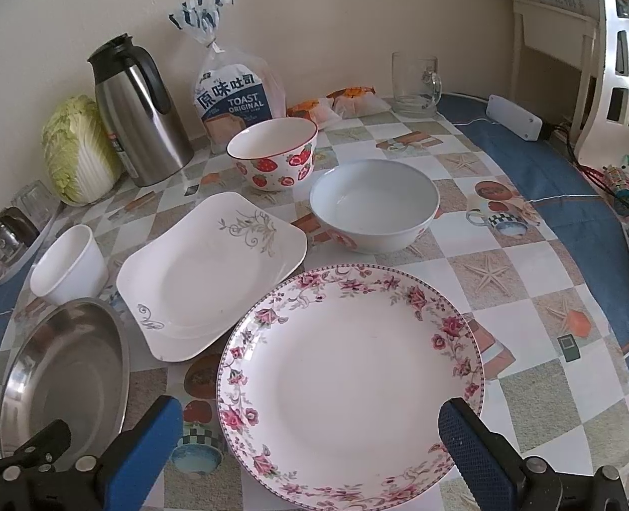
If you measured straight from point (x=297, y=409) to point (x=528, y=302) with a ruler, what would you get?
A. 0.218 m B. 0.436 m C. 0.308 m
A.

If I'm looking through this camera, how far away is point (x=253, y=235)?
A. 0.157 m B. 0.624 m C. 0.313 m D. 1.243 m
C.

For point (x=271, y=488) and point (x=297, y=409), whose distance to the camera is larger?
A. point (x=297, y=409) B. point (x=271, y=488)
A.

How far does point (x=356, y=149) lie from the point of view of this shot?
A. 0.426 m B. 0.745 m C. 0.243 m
A.

